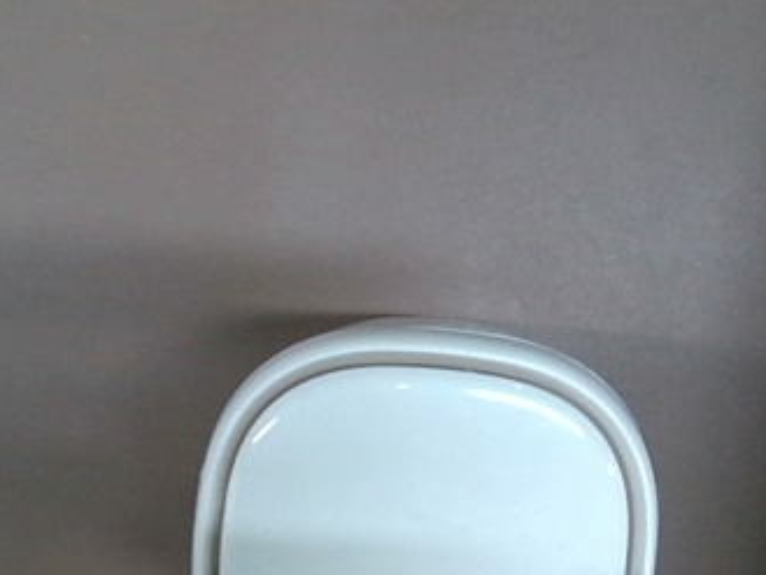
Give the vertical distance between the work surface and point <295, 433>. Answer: 13.7 cm.
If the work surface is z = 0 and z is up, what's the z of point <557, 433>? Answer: 13.4 cm.
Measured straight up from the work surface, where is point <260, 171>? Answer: 0.0 cm.
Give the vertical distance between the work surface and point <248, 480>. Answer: 13.6 cm.
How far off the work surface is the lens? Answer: 37.9 cm.
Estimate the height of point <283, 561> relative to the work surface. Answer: 13.7 cm.
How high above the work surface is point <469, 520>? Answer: 13.6 cm.
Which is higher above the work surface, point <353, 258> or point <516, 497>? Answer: Point <516, 497>.
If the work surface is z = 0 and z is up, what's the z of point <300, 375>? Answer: 13.2 cm.
